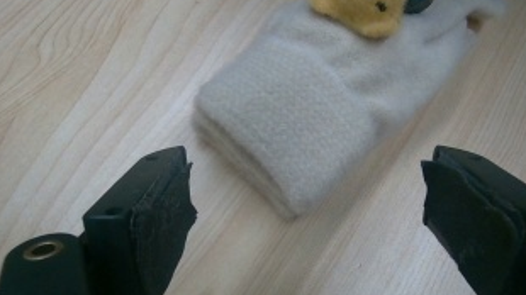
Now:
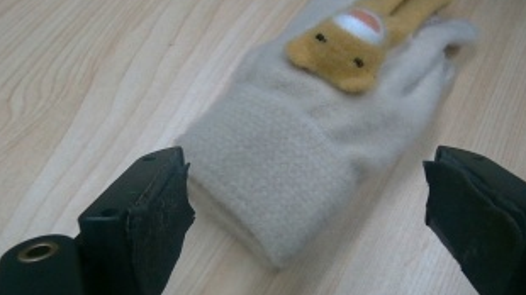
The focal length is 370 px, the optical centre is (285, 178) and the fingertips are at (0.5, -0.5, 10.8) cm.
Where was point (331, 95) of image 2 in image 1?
[352, 44]
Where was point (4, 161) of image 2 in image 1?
[32, 103]
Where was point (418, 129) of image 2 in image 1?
[438, 82]
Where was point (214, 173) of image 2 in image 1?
[236, 117]
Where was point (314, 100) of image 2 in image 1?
[336, 50]
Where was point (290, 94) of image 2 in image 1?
[312, 43]
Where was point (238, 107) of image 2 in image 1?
[262, 56]
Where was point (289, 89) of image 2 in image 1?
[311, 38]
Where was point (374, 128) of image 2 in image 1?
[394, 78]
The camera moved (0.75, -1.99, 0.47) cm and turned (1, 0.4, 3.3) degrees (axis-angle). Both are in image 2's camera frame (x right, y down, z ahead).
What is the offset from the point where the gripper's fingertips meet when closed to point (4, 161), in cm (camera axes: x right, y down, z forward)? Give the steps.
Match in image 1: (32, 103)
Lens distortion: small
Corrected for the turn = (32, 103) rotated by (-1, -0.4, -3.3) degrees = (25, 124)
Parallax in y = 124 - 161 = -37 px
Pixels from centre = 124 - 178 = -54 px
Depth = (focal length · move down - pixels from centre · move ahead) / parallax = (370 · (-1.99) - (-54) · 0.47) / (-37) = (-736.3 - (-25.38)) / (-37) = -710.92 / (-37) = 19.2 cm
Right of the camera ≈ -14.8 cm
Down from the camera ≈ -0.9 cm
Offset = (right, down, depth) - fingertips = (-14.8, -0.9, 19.2) - (0.5, -0.5, 10.8) = (-15.3, -0.4, 8.4) cm
Would closing now pinch that exact spot? no
